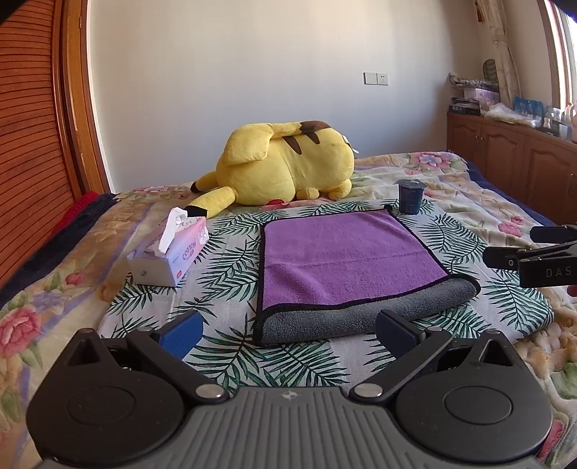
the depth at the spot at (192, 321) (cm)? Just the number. 12.2
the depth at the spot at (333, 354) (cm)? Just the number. 25.8
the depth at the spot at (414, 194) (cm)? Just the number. 51.5
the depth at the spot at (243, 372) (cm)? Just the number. 24.4
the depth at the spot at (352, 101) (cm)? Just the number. 146.3
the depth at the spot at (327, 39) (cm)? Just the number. 124.9
